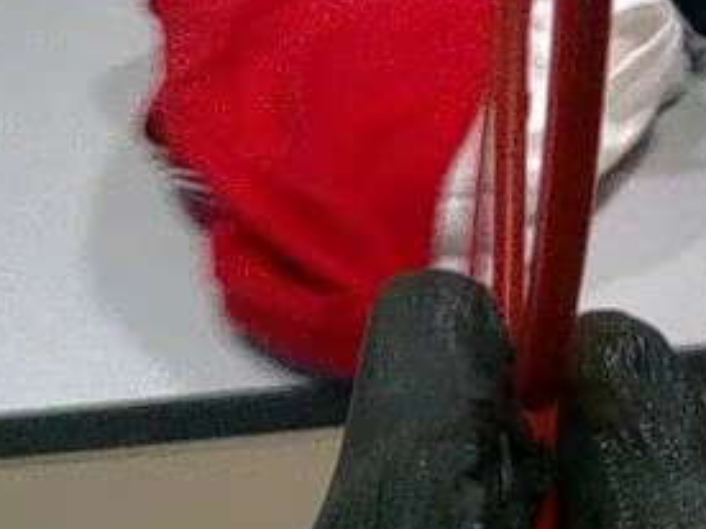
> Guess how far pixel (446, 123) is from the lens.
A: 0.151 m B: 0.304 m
B: 0.304 m
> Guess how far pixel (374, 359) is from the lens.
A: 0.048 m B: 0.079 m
B: 0.079 m
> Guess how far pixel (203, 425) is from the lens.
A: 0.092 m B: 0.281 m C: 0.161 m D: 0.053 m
B: 0.281 m
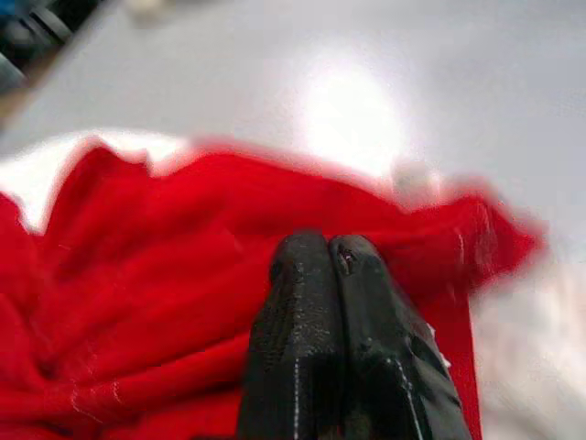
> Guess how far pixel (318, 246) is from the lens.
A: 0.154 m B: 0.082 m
B: 0.082 m
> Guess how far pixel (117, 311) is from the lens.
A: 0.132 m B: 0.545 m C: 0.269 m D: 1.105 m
A: 0.132 m
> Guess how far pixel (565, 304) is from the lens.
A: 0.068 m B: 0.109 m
B: 0.109 m
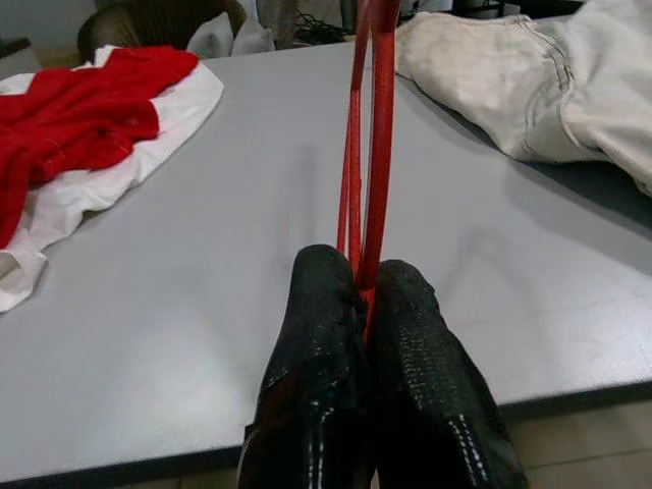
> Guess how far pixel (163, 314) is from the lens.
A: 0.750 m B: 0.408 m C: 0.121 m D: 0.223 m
D: 0.223 m
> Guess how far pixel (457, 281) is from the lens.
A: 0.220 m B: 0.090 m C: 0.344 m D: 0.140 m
A: 0.220 m
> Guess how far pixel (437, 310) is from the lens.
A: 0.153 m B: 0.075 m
B: 0.075 m
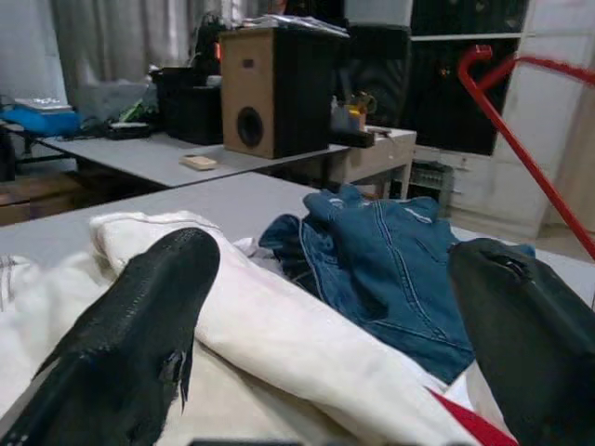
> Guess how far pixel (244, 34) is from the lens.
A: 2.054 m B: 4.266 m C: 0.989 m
C: 0.989 m
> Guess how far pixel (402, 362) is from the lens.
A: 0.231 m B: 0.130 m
A: 0.231 m
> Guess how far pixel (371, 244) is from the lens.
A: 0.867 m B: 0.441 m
B: 0.441 m
